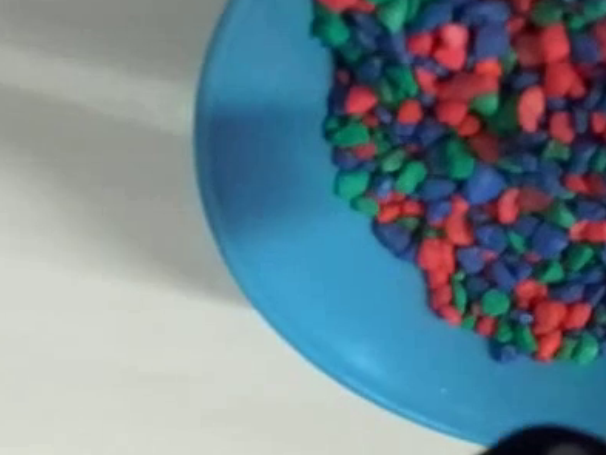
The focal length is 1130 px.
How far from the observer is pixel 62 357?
377mm

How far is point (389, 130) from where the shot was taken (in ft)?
0.822

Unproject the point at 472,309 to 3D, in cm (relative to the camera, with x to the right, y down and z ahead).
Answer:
(4.1, 2.0, 27.2)

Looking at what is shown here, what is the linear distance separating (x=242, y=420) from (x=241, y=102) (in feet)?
0.653

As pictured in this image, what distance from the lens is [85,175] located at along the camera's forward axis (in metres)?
0.317

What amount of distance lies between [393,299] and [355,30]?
0.229 ft

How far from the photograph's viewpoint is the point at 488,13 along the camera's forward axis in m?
0.218

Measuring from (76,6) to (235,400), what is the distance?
15.2 centimetres

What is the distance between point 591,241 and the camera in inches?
10.10

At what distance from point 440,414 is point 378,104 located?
0.245 feet

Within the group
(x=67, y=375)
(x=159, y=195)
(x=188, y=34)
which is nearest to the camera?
(x=188, y=34)

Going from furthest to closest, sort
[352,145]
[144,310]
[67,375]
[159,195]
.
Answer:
1. [67,375]
2. [144,310]
3. [159,195]
4. [352,145]

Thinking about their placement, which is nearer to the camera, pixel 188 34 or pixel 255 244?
pixel 255 244

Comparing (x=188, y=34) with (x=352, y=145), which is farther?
(x=188, y=34)

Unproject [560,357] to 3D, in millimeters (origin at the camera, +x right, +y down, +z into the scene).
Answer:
(63, 32, 275)

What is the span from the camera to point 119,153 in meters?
0.310

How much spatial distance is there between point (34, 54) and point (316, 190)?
0.272ft

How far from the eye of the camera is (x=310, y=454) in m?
0.402

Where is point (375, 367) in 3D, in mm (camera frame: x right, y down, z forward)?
(17, 32, 260)

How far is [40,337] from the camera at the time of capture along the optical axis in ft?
1.214

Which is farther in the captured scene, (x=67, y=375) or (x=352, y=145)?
(x=67, y=375)

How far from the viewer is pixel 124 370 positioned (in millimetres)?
378

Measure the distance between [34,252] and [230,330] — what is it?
59mm
